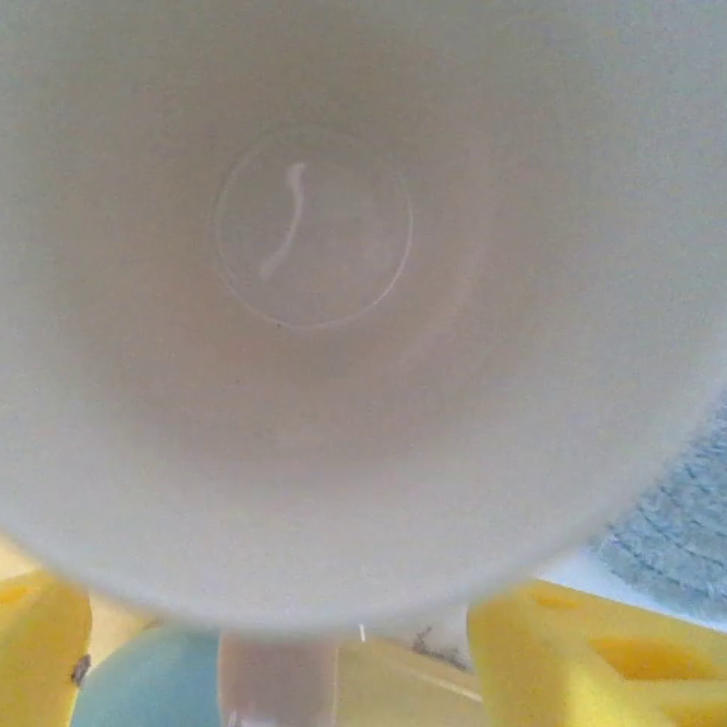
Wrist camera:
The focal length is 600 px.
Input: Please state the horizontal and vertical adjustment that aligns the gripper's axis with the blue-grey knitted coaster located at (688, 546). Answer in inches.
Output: right: 4.2 in / down: 1.4 in
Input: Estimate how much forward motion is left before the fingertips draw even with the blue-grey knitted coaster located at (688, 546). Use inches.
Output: 2.1 in
